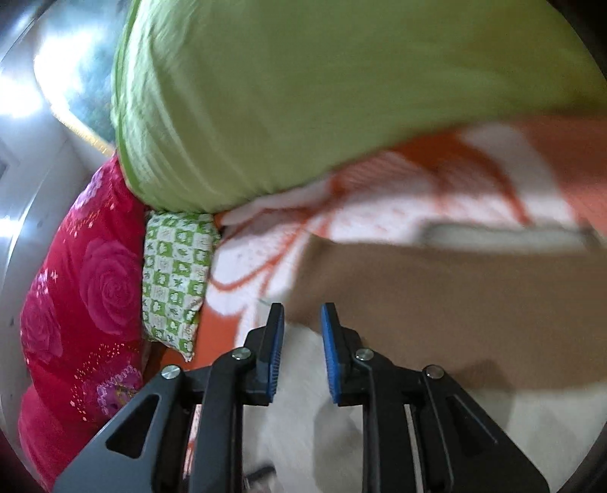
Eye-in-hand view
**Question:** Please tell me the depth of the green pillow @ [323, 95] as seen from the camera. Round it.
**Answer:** about 15 cm

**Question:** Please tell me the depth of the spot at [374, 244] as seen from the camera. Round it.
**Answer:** about 20 cm

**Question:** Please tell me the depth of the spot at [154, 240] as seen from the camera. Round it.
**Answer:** about 46 cm

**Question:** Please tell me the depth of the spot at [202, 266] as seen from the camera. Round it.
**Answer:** about 44 cm

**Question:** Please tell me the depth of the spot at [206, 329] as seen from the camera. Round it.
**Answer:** about 40 cm

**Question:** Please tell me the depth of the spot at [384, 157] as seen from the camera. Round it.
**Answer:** about 19 cm

